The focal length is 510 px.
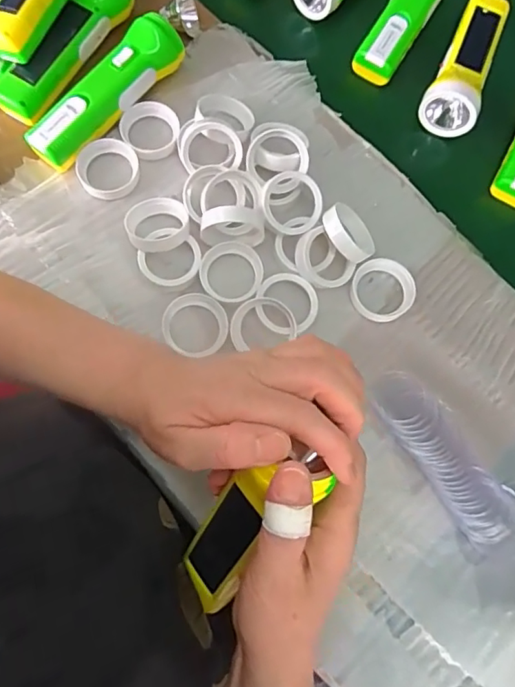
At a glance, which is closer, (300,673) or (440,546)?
(300,673)

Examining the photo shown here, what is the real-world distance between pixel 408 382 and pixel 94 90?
36.4 cm

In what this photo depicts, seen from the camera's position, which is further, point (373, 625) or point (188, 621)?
point (373, 625)

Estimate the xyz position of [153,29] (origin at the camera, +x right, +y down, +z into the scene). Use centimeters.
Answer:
(-9.3, -28.0, 43.7)

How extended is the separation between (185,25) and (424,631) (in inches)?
22.09

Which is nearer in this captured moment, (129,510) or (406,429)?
(129,510)

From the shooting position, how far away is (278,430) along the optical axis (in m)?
0.26

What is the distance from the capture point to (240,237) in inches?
17.26

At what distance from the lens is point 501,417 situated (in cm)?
43.1

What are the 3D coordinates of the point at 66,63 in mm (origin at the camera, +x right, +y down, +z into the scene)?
(-171, -250, 438)

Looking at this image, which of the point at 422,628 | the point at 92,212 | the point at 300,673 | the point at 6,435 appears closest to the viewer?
the point at 6,435

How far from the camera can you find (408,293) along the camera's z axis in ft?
1.42

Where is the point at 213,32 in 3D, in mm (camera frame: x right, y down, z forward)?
(-44, -311, 492)

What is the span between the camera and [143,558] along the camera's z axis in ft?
0.95

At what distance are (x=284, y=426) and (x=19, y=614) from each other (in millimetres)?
136

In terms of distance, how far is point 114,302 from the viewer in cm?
42.0

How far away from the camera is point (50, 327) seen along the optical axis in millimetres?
330

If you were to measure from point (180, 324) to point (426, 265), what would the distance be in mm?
221

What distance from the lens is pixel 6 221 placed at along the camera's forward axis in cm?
42.2

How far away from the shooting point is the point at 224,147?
1.516 feet

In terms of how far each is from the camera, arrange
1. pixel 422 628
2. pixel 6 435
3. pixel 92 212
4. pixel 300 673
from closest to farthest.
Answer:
pixel 6 435 → pixel 300 673 → pixel 422 628 → pixel 92 212

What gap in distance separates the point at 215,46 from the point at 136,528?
1.452 feet

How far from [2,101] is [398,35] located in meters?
0.37
